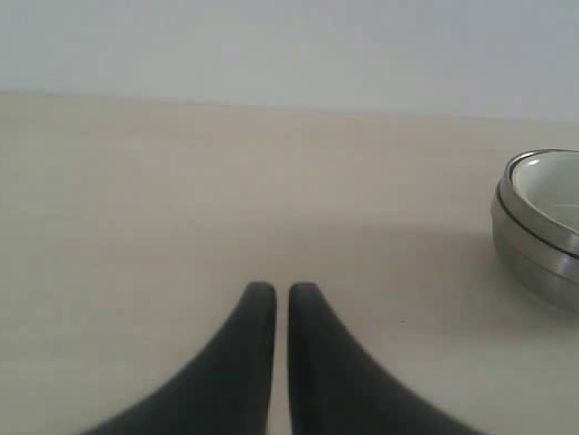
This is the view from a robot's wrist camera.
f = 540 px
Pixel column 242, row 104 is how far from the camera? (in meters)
0.673
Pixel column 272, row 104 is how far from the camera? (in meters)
0.675
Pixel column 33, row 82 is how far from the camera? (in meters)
0.648
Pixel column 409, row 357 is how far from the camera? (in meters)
0.363
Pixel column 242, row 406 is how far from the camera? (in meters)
0.066
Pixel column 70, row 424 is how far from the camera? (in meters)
0.303
